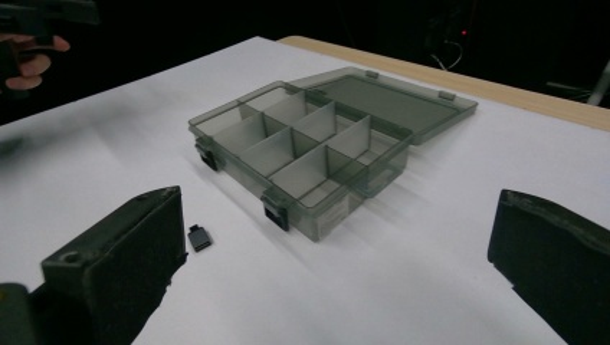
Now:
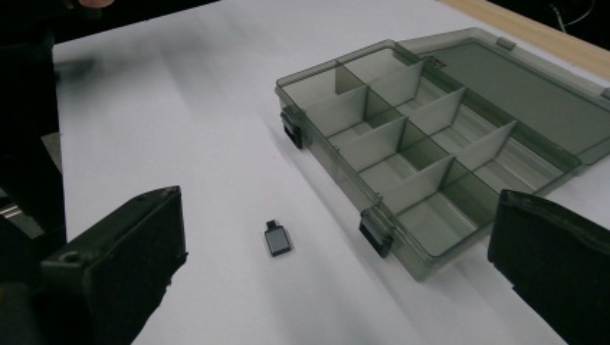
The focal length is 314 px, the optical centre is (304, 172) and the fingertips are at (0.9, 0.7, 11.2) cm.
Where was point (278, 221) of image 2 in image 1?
[200, 224]
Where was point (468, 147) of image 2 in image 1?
[335, 137]
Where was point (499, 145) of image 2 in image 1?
[367, 137]
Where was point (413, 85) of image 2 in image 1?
[302, 109]
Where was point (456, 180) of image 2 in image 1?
[342, 168]
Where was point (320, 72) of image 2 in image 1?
[225, 111]
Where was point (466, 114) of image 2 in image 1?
[342, 122]
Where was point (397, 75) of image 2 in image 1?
[286, 102]
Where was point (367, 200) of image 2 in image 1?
[264, 187]
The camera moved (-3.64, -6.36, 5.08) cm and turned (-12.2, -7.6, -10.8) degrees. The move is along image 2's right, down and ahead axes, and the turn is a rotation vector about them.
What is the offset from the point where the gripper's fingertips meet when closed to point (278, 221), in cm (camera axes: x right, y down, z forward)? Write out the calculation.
In image 1: (200, 224)
Lens distortion: small
Without the rotation = (200, 224) rotated by (12.2, 7.6, 10.8) degrees = (244, 141)
Shift in y = 141 - 221 = -80 px
Pixels from centre = 141 - 172 = -31 px
Depth = (focal length * move down - pixels from centre * move ahead) / shift = (314 * (-6.36) - (-31) * 5.08) / (-80) = (-1997.04 - (-157.48)) / (-80) = -1839.56 / (-80) = 23.0 cm
Right of the camera = (x - centre x) * depth / focal length = (278 - 304) * 23.0 / 314 = -1.9 cm
Down from the camera = (y - centre y) * depth / focal length = (221 - 172) * 23.0 / 314 = 3.6 cm
Offset = (right, down, depth) - fingertips = (-1.9, 3.6, 23.0) - (0.9, 0.7, 11.2) = (-2.8, 2.9, 11.8) cm
Between the fingers? no
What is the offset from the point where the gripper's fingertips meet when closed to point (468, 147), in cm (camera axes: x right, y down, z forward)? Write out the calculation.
In image 1: (335, 137)
Lens distortion: small
Without the rotation = (335, 137) rotated by (12.2, 7.6, 10.8) degrees = (393, 76)
Shift in x = 393 - 468 = -75 px
Pixels from centre = 393 - 304 = 89 px
Depth = (focal length * move right - pixels from centre * move ahead) / shift = (314 * (-3.64) - 89 * 5.08) / (-75) = (-1142.96 - 452.12) / (-75) = -1595.08 / (-75) = 21.3 cm
Right of the camera = (x - centre x) * depth / focal length = (468 - 304) * 21.3 / 314 = 11.1 cm
Down from the camera = (y - centre y) * depth / focal length = (147 - 172) * 21.3 / 314 = -1.7 cm
Offset = (right, down, depth) - fingertips = (11.1, -1.7, 21.3) - (0.9, 0.7, 11.2) = (10.2, -2.4, 10.1) cm
Between the fingers? no
